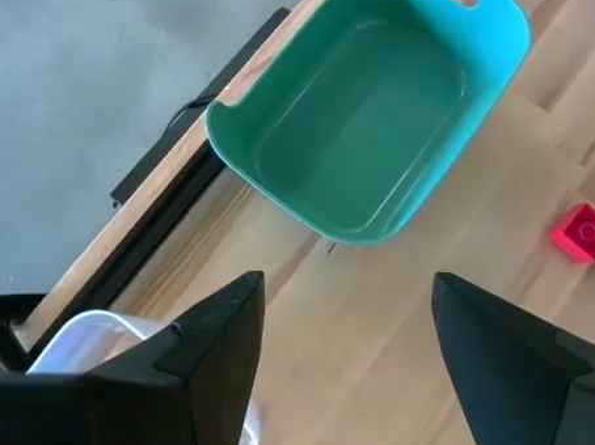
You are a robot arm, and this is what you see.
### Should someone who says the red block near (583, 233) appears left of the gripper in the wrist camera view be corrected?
Yes.

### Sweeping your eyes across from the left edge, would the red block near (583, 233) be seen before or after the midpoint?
After.

